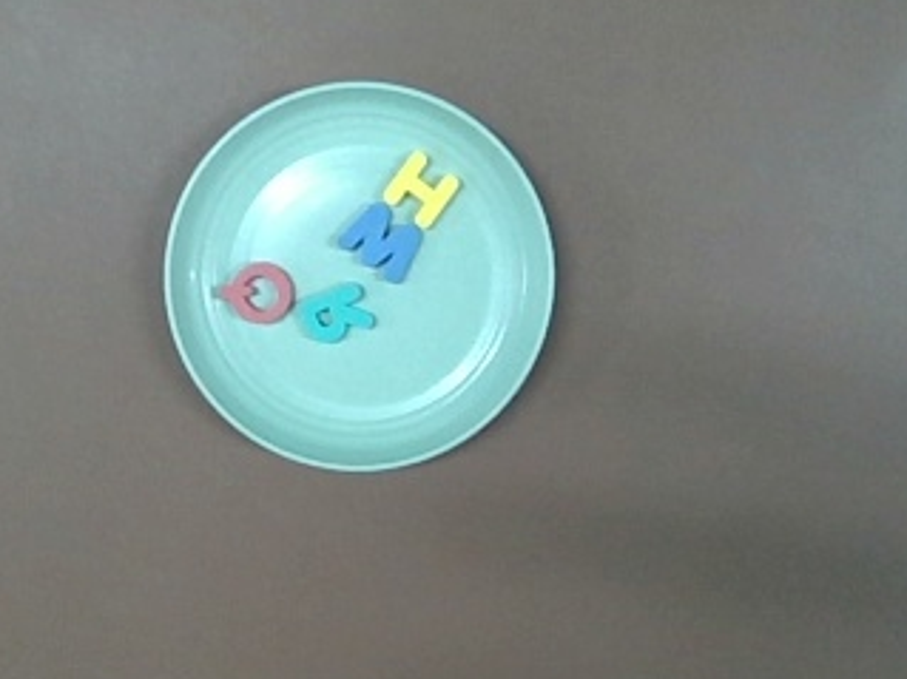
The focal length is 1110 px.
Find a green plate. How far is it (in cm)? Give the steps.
Pixel: (271, 396)
Endpoints: (163, 276), (555, 276)
Size in pixels = 555 − 163 = 392 px
Physical size ≈ 20.2 cm
Depth = focal length × physical size ÷ size in pixels = 1110 × 20.2 ÷ 392 = 57.2 cm
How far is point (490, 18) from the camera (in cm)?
56.9
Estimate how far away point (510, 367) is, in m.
0.573
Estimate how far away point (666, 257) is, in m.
0.581
